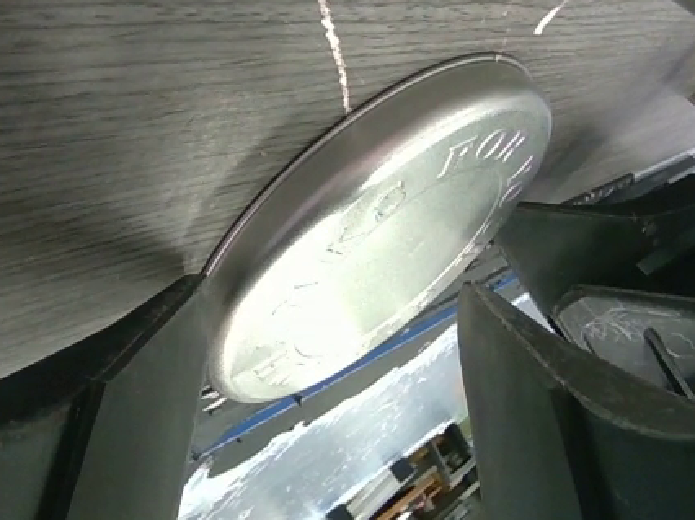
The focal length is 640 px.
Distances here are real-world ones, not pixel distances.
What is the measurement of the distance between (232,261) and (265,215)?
0.014 metres

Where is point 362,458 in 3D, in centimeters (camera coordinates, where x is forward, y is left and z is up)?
(59.0, -1.4, -17.9)

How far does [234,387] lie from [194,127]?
93mm

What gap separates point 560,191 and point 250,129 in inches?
9.82

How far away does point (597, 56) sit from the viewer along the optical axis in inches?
8.60

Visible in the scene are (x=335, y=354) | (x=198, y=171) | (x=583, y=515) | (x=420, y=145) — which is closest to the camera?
(x=583, y=515)

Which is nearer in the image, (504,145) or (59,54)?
(59,54)

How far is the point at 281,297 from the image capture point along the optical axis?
0.528ft

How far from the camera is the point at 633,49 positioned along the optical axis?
239 millimetres

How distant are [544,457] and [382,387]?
1.003ft

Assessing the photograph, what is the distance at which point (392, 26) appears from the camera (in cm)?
12.8

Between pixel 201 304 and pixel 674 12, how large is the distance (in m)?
0.214

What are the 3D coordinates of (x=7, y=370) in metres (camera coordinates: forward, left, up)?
(0.132, 0.070, -0.023)

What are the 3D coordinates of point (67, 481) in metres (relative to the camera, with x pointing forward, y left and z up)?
(0.069, 0.030, -0.023)

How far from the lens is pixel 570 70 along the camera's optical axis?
0.212 metres

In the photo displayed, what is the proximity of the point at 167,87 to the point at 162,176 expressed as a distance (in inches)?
0.84

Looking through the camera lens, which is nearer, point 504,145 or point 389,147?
point 389,147

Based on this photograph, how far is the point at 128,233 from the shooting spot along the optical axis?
124mm

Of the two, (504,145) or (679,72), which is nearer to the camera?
(504,145)

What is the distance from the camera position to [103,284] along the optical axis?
0.430 feet

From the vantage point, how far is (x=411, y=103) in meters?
0.144

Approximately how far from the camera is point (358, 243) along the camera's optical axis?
165mm

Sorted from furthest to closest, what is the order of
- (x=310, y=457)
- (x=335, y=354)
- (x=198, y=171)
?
(x=310, y=457) → (x=335, y=354) → (x=198, y=171)
